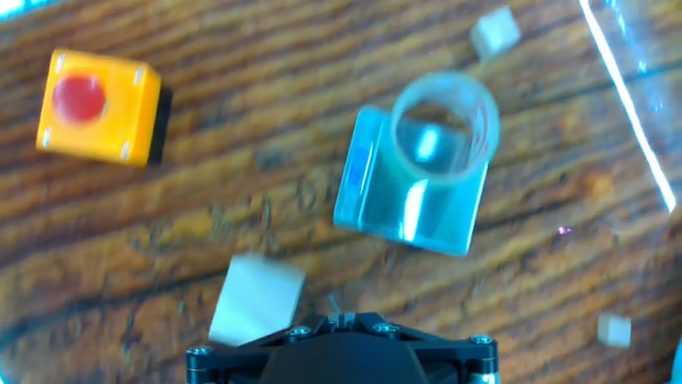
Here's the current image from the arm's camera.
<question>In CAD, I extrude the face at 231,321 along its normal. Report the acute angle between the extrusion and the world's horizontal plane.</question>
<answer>80 degrees</answer>
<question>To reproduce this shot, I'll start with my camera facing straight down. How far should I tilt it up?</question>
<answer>3 degrees</answer>
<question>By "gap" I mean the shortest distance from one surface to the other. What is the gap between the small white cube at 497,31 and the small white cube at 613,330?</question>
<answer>25.5 centimeters</answer>
